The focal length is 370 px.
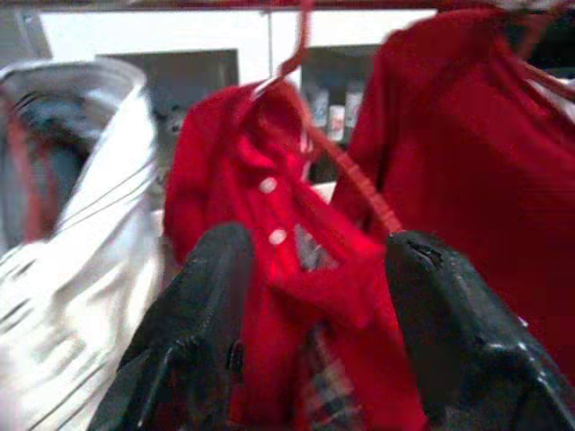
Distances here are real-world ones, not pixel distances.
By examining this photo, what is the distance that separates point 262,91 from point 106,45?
457mm

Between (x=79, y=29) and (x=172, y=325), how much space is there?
66.7cm

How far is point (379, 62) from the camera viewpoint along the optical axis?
1.254 feet

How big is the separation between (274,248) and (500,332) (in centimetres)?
21.3

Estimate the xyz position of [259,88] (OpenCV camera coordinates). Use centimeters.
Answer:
(-2.4, -9.5, 27.4)

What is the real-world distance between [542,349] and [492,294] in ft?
0.038

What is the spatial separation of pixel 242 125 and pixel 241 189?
0.161 feet

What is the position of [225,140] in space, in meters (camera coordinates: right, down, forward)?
(-0.051, -0.059, 0.289)

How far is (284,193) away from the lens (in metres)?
0.284

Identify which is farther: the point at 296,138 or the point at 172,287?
the point at 296,138

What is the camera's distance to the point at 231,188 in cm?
29.1

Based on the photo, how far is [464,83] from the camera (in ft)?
1.041

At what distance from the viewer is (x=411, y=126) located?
363 mm

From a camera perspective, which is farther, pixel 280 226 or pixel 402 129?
pixel 402 129

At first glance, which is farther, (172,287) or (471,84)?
(471,84)

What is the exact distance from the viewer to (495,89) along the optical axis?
0.980ft

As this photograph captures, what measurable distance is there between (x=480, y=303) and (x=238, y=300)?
0.158 ft

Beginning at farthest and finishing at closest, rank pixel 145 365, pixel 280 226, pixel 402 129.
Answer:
pixel 402 129
pixel 280 226
pixel 145 365

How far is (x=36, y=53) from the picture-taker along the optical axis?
0.562 m

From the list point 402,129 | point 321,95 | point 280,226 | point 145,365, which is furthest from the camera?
point 321,95

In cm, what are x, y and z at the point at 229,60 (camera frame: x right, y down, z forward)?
(-11.4, -28.8, 68.0)

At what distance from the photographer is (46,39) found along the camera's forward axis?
55.9cm

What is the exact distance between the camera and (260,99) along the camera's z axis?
27.7cm
